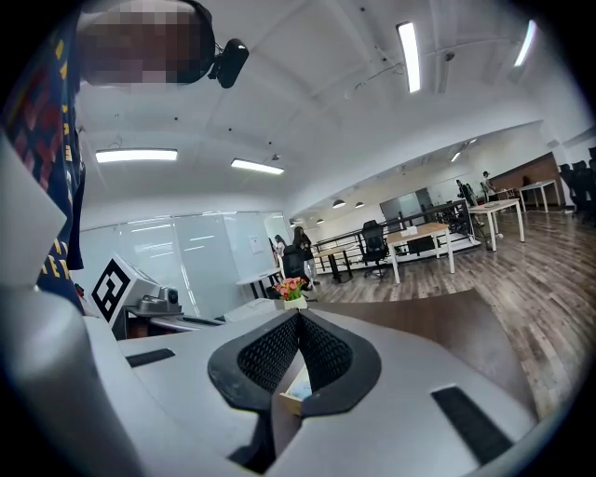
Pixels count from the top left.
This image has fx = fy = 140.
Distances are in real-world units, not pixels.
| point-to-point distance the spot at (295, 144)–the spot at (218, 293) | 13 feet. |
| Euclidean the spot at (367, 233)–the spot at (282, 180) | 10 feet. |
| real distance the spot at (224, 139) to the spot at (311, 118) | 6 feet. |
